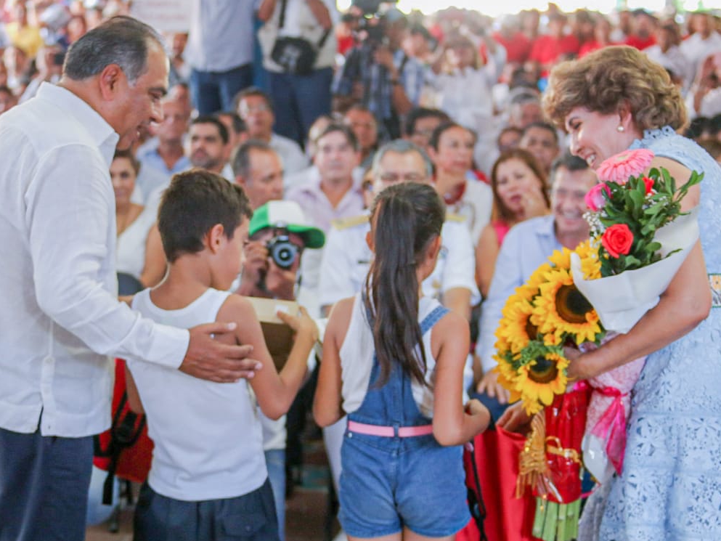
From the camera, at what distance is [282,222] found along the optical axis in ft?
11.1

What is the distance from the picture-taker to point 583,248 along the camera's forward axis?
82.6 inches

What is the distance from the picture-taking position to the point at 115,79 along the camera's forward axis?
2.16 metres

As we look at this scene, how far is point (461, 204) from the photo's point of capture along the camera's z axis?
5.07 metres

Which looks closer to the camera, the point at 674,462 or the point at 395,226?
the point at 674,462

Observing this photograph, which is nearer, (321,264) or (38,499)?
(38,499)

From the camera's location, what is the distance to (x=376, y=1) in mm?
6557

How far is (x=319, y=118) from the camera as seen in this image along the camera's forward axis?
6629 millimetres

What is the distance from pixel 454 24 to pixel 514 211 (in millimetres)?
6150

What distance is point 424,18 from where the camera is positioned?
11586 millimetres

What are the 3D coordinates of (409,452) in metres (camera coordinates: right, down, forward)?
(0.13, 0.47, 2.39)

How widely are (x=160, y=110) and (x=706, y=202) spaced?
133cm

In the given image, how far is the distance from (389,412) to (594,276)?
0.68m

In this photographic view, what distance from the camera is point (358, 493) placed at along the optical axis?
7.89ft

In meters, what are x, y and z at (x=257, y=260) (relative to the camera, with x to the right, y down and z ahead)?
(-0.38, -0.04, 3.31)

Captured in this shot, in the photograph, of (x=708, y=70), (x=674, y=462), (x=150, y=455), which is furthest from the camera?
(x=708, y=70)

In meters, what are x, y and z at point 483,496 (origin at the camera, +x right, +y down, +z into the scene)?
(0.36, 0.66, 2.67)

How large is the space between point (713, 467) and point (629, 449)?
178mm

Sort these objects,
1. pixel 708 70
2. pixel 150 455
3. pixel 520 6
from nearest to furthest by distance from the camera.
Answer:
pixel 150 455 → pixel 708 70 → pixel 520 6

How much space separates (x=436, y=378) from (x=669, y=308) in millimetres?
681

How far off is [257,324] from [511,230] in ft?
6.36

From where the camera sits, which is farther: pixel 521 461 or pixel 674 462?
pixel 521 461

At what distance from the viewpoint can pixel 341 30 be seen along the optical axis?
434 inches
